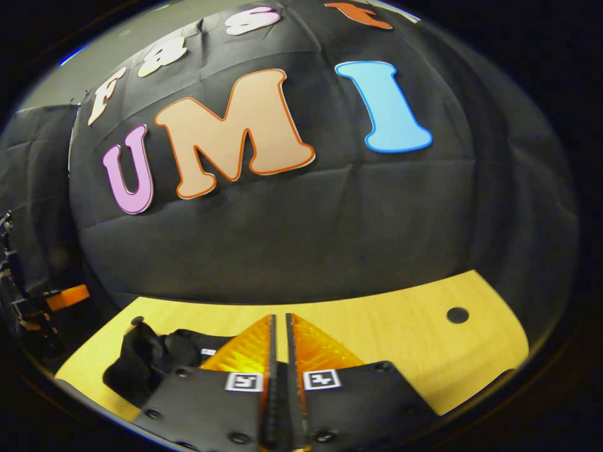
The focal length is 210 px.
**At what distance from the camera does point (x=428, y=230) appear? Answer in cm.**
Point (x=428, y=230) has a depth from the camera of 41.4 centimeters.

**Using depth, how far is point (x=428, y=230) from point (x=437, y=198)? Answer in cm.**
Straight-line distance, point (x=428, y=230) to point (x=437, y=198): 8.7 centimeters.

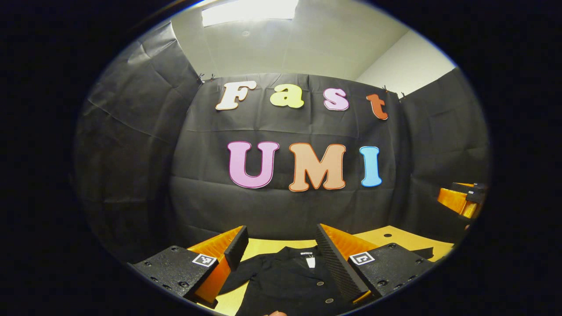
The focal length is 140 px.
**At what distance from the camera does the yellow-brown table at (x=263, y=246) appear? Answer in cm.**
The yellow-brown table at (x=263, y=246) has a depth from the camera of 54.9 centimeters.

**Using depth, how far is point (x=317, y=176) from the yellow-brown table at (x=263, y=246)? Answer in cm.**
Straight-line distance, point (x=317, y=176) to the yellow-brown table at (x=263, y=246): 49.4 centimeters.

